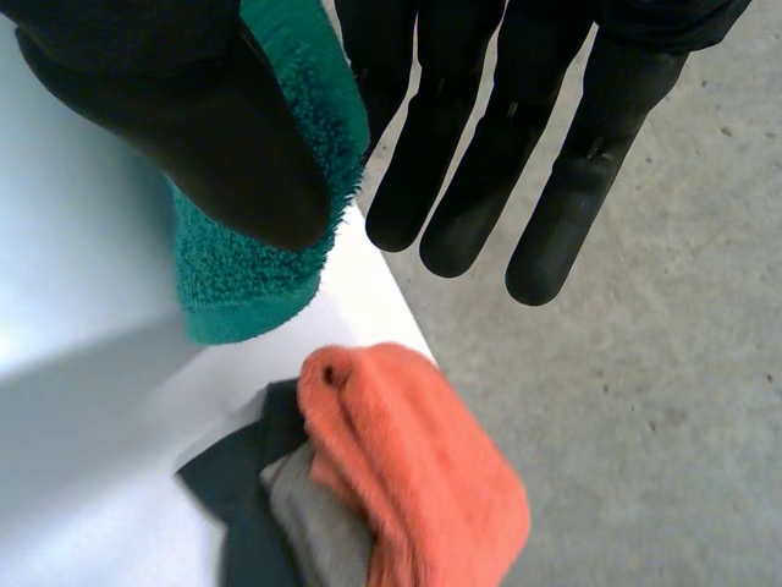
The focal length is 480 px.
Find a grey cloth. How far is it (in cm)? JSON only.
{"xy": [330, 538], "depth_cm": 30.5}
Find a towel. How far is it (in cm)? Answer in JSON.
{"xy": [221, 476], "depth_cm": 33.7}
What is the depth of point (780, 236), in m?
0.530
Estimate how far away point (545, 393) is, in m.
0.682
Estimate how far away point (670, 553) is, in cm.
66.5
